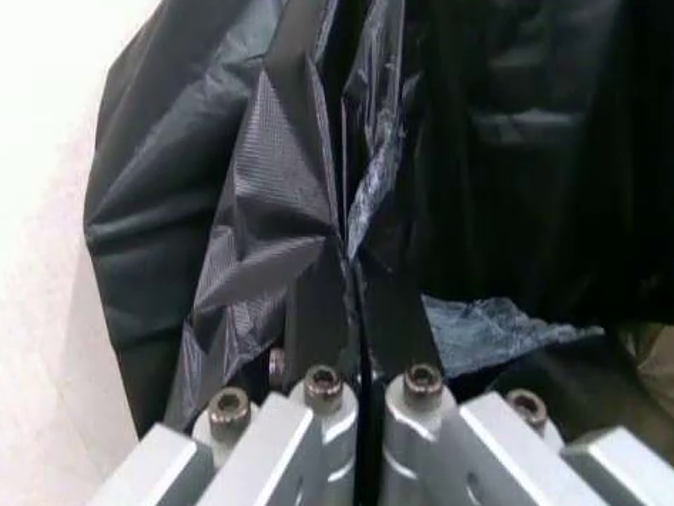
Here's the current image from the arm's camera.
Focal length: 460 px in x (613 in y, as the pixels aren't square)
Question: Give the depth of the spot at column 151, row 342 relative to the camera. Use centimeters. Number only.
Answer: 16.9

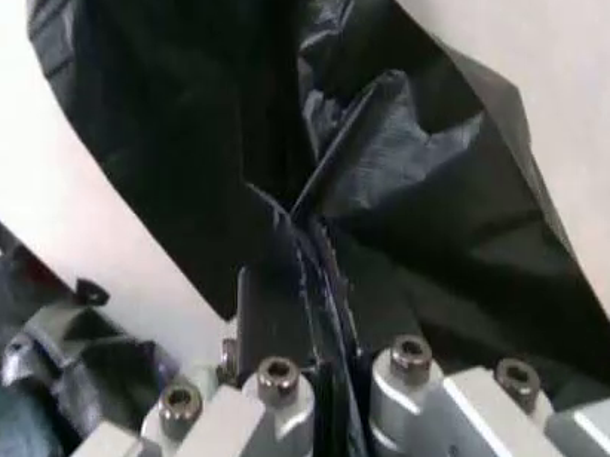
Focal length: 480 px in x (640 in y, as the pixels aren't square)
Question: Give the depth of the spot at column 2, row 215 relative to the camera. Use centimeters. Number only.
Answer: 75.7

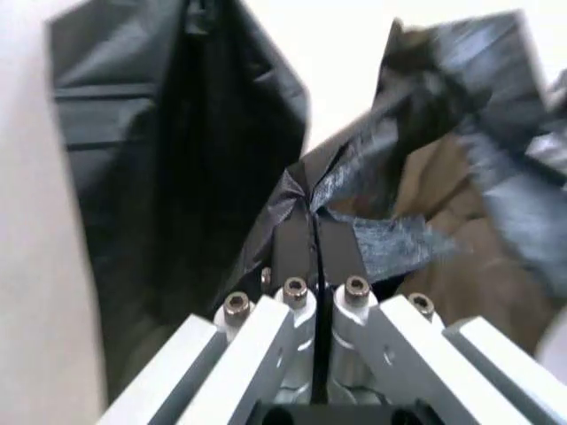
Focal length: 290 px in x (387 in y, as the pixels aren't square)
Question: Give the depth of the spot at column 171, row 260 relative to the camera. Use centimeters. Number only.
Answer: 36.4

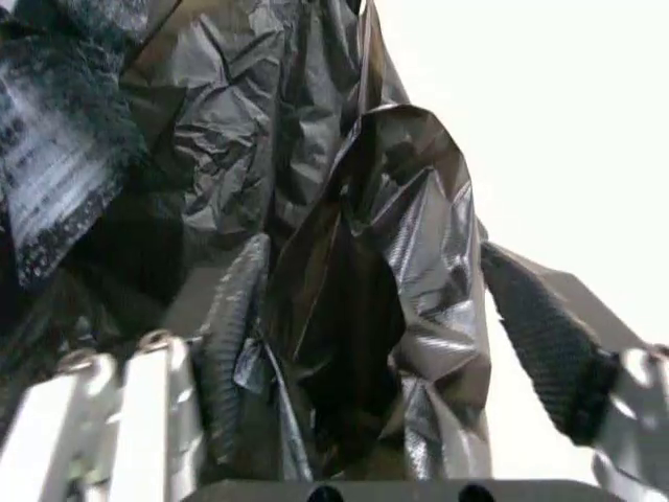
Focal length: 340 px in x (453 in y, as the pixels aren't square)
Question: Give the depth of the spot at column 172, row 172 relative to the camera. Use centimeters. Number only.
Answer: 21.1

